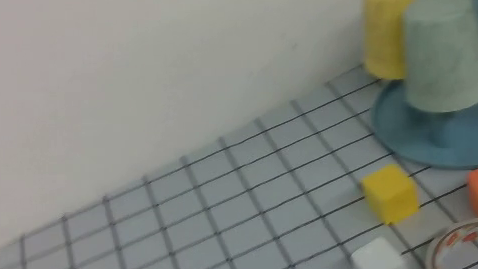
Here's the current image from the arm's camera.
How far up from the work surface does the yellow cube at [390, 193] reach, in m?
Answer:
0.037 m
